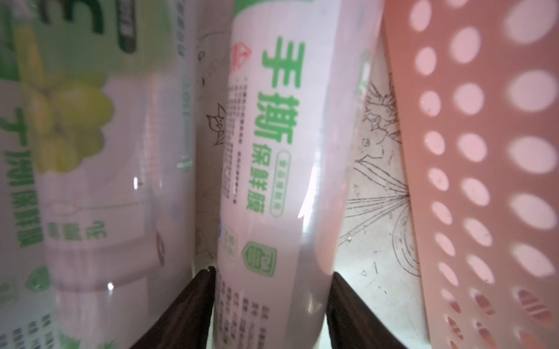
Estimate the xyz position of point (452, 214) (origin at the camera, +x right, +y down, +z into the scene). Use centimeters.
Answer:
(7.1, 1.6, 7.6)

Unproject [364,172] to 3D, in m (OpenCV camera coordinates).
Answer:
(0.048, 0.000, 0.100)

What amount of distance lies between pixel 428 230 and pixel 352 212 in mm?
34

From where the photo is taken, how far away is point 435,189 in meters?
0.081

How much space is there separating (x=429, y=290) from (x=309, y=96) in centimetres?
12.0

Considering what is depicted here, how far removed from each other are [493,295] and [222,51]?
0.140 meters

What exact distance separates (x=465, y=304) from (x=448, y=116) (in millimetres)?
76

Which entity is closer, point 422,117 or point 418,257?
point 422,117

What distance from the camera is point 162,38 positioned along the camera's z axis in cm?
5.5

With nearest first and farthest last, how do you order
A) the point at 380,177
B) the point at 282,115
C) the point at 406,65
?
1. the point at 282,115
2. the point at 406,65
3. the point at 380,177

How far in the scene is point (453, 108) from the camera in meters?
0.063

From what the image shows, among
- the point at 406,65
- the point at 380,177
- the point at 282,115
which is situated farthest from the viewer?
the point at 380,177

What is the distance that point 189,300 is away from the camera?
7.1 cm

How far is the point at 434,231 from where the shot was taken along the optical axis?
8.8cm

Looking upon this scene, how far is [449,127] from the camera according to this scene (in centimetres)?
6.6

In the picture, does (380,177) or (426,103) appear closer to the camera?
(426,103)

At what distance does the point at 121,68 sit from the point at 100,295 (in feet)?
0.212

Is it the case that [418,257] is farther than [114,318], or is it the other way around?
[418,257]

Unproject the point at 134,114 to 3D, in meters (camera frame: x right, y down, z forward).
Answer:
(-0.038, -0.015, 0.054)

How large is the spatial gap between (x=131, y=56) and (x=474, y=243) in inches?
4.87

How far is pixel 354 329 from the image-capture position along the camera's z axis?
0.063 meters

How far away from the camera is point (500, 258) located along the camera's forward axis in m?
0.064

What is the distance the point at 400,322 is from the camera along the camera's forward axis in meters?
0.119
